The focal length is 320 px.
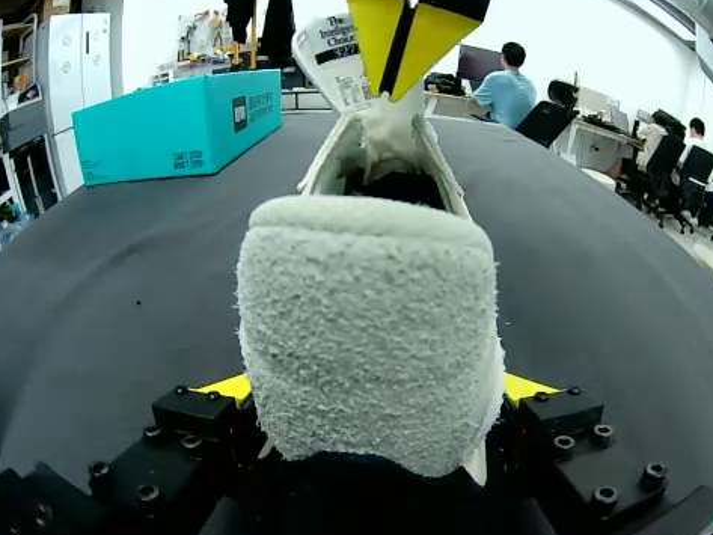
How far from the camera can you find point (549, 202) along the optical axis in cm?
34.7

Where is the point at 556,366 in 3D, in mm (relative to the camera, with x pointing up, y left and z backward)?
(-59, -113, -149)

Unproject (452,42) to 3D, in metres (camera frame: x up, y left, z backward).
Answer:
(0.068, -0.028, -0.076)

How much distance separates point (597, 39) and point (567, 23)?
1.500 ft

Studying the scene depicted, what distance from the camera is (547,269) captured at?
0.23 m

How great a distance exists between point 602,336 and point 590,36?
13.023ft

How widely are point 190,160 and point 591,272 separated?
49.0 cm

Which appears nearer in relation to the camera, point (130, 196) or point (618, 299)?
point (618, 299)

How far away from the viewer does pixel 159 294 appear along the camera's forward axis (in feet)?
0.64

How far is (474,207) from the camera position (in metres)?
0.32

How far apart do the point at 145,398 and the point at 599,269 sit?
13.76 inches

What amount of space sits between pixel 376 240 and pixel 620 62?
172.27 inches

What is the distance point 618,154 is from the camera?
7.739 feet

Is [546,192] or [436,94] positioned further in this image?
[436,94]

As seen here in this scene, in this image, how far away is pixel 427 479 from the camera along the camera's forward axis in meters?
0.06

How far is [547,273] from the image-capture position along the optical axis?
22.3cm

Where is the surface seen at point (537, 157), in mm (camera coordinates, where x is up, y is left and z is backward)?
(227, -374, -556)

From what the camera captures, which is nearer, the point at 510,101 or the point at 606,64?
the point at 510,101

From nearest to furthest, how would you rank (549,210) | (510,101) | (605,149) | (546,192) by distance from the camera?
(549,210) → (546,192) → (510,101) → (605,149)

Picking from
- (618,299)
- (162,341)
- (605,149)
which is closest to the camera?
(162,341)

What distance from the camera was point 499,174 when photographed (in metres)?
0.43

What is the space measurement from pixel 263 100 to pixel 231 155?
182mm

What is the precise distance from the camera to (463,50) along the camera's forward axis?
7.606ft
